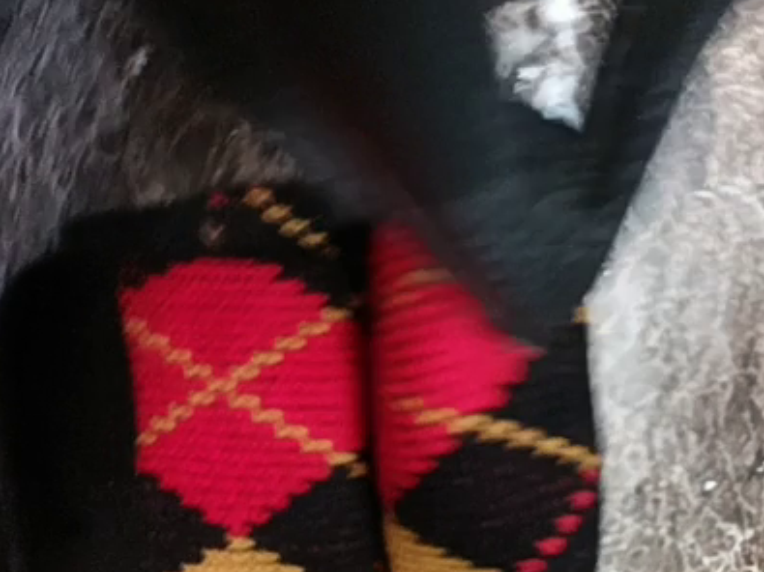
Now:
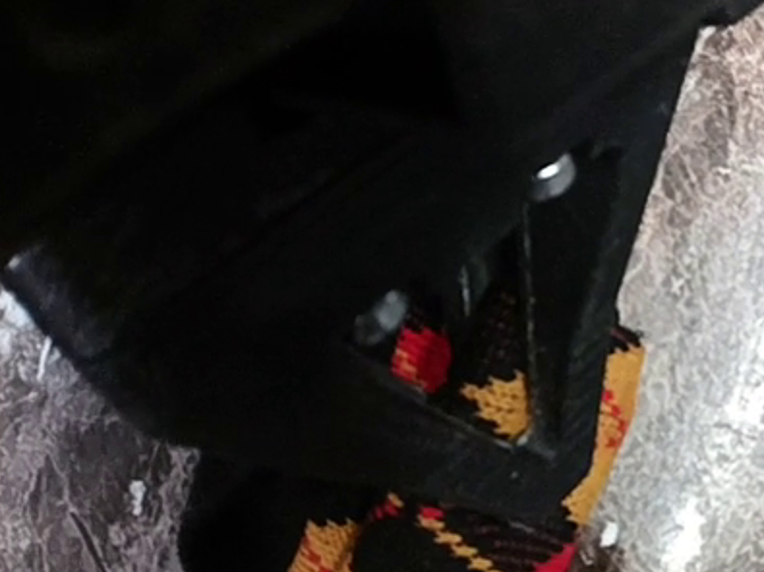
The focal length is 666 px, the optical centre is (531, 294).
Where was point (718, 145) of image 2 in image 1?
[700, 162]
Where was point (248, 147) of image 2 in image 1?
moved
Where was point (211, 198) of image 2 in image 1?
moved
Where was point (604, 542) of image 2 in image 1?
out of view
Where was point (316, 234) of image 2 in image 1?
moved
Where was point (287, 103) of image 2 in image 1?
moved
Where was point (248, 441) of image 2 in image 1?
on the gripper
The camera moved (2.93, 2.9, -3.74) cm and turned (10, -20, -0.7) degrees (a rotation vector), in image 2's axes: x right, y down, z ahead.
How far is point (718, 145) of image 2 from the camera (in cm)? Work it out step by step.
Same point in image 1: (700, 162)
Lens distortion: too large to triangulate
Estimated depth ≈ 14.2 cm
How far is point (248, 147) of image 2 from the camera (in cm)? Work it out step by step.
Same point in image 1: it moved, so can't triangulate
Estimated depth ≈ 3.8 cm
